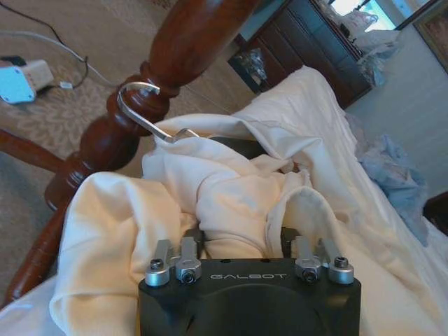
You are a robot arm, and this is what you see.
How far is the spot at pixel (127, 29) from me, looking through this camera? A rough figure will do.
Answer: around 1529 mm
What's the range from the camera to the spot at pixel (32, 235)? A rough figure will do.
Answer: around 673 mm
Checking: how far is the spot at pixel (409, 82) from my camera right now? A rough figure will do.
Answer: around 2749 mm
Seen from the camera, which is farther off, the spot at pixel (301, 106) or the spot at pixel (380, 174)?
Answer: the spot at pixel (380, 174)
